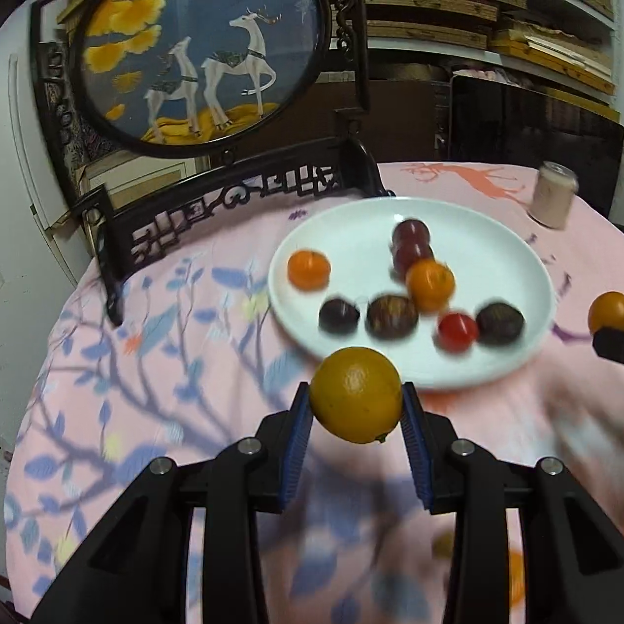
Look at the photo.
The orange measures 0.034 meters across.
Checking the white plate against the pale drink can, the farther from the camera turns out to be the pale drink can.
